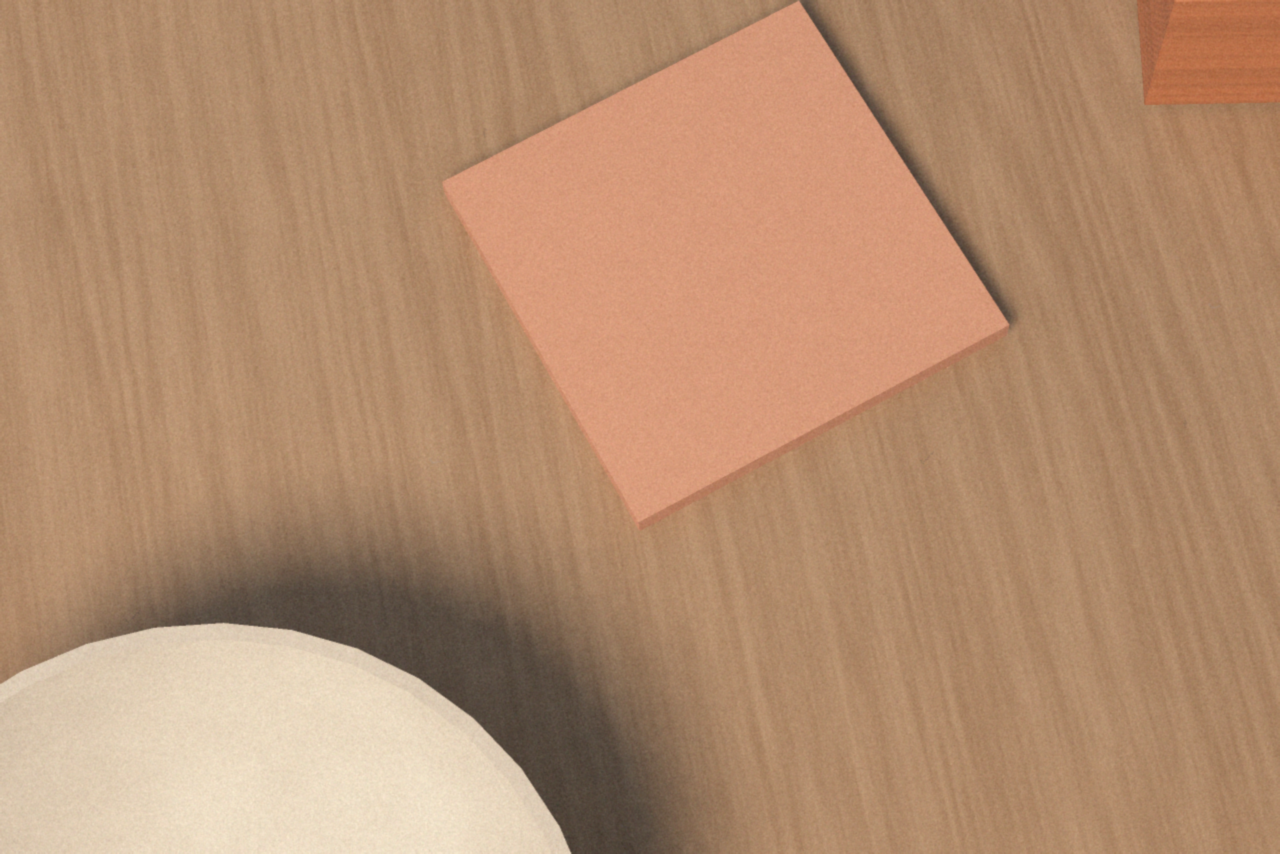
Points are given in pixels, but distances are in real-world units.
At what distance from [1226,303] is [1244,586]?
5.9 cm

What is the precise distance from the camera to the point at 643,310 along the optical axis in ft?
1.771

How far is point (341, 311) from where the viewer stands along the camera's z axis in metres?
0.549

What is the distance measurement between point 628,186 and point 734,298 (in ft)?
0.108

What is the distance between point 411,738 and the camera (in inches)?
19.09

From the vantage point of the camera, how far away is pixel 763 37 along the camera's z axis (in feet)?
1.837

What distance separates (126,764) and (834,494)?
0.145 meters

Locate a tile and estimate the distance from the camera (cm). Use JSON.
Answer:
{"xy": [723, 263], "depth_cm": 54.3}

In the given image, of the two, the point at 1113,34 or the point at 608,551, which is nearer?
the point at 608,551

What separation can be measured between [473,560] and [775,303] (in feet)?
0.259

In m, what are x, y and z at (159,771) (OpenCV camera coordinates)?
(-0.089, 0.064, 0.500)

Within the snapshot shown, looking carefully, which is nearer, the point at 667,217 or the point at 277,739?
the point at 277,739

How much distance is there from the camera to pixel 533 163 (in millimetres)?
552

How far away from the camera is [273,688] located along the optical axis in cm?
49.0

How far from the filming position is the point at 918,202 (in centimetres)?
54.6

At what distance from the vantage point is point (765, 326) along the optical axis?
53.8 centimetres

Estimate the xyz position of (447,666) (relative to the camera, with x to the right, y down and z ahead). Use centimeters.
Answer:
(-3.7, 4.6, 52.2)

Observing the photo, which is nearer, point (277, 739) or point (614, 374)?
point (277, 739)
